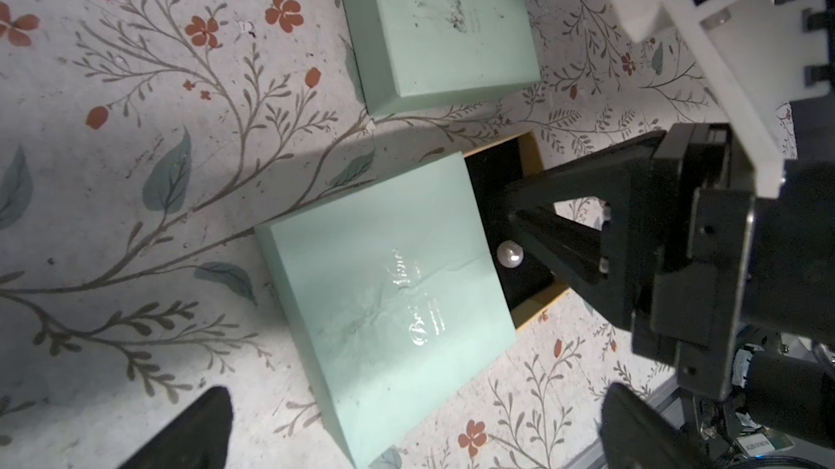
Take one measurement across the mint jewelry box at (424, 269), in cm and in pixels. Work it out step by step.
Actual size ≈ 9.1 cm
Edge pixels: (391, 177), (466, 383)
Apparent size = sqrt((466 - 391)^2 + (383 - 177)^2) = 219 px
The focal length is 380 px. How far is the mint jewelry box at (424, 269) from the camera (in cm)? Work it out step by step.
Distance = focal length * actual size / apparent size = 380 * 9.1 / 219 = 15.8 cm
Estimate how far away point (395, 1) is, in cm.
16.4
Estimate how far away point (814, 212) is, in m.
0.107
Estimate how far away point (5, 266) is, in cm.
12.3
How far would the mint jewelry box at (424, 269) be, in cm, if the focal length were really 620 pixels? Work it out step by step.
Distance = focal length * actual size / apparent size = 620 * 9.1 / 219 = 25.8 cm
